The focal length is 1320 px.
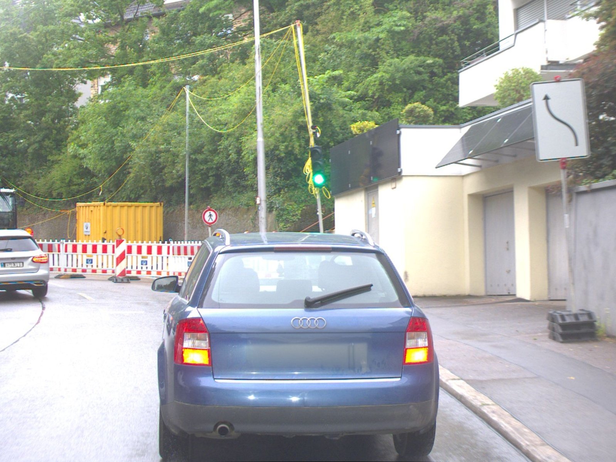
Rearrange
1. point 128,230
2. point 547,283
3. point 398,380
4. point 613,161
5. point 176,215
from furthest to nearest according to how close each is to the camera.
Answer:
point 176,215, point 128,230, point 547,283, point 613,161, point 398,380

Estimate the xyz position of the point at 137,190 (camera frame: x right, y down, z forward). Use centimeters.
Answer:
(-645, -151, 4993)

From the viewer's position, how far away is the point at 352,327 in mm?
7216

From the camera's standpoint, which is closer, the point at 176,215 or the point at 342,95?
the point at 342,95

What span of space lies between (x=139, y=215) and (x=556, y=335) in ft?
95.4

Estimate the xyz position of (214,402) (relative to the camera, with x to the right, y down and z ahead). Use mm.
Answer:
(-502, 918, 7098)

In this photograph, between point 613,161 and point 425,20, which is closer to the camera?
point 613,161

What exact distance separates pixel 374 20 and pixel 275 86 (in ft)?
12.9

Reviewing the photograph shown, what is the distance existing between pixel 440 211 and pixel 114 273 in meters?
14.2

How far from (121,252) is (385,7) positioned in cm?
1050

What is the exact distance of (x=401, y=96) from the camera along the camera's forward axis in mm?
38126

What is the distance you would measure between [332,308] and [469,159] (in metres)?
19.5

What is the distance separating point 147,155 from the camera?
45.9m

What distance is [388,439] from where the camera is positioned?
711 centimetres

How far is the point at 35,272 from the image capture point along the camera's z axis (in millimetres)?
26783

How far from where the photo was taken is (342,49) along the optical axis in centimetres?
4013

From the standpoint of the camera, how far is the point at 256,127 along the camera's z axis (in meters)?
38.9

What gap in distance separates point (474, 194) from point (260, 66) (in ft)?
63.1

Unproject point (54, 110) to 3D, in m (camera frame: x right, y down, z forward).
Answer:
(-11.38, -5.37, 59.17)

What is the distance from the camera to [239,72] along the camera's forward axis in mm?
45955

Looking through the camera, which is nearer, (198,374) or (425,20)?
(198,374)

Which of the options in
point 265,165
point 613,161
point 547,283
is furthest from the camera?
point 265,165

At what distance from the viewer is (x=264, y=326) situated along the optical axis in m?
7.15
